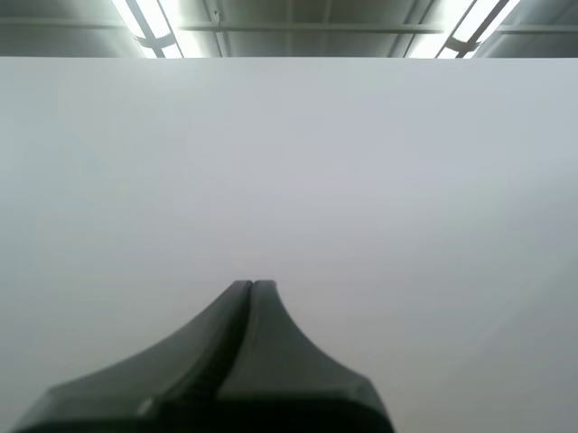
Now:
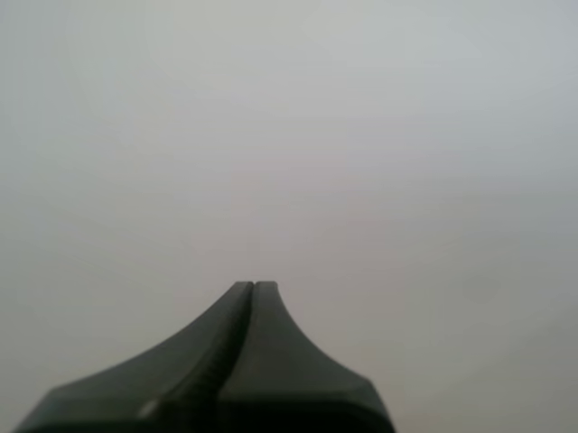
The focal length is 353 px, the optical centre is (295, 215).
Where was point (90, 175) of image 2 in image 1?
[158, 223]
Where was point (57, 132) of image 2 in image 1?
[142, 195]
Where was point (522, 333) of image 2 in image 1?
[476, 350]
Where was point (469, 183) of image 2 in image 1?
[411, 230]
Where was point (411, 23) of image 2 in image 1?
[361, 136]
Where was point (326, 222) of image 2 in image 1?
[315, 257]
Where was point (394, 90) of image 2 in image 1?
[354, 172]
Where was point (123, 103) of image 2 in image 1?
[187, 179]
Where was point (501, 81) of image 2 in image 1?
[421, 167]
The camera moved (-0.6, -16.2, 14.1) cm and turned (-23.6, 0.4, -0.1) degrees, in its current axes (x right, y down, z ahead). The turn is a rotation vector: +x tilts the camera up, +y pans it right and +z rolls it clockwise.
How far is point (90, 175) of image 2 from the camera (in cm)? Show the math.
In image 1: (158, 223)
Lens distortion: small
With the camera's turn undone = (158, 223) rotated by (23.6, -0.4, 0.1) degrees = (144, 70)
Shift in y = 70 − 175 = -105 px
Pixels from centre = 70 − 215 = -145 px
Depth = (focal length × move down − pixels from centre × move ahead) ÷ shift = (353 × (-16.2) − (-145) × 14.1) ÷ (-105) = (-5718.6 − (-2044.5)) ÷ (-105) = -3674.1 ÷ (-105) = 35.0 cm
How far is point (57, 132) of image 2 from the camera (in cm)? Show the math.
In image 1: (142, 195)
Lens distortion: small
With the camera's turn undone = (142, 195) rotated by (23.6, -0.4, 0.1) degrees = (121, 36)
Shift in y = 36 − 132 = -96 px
Pixels from centre = 36 − 215 = -179 px
Depth = (focal length × move down − pixels from centre × move ahead) ÷ shift = (353 × (-16.2) − (-179) × 14.1) ÷ (-96) = (-5718.6 − (-2523.9)) ÷ (-96) = -3194.7 ÷ (-96) = 33.3 cm
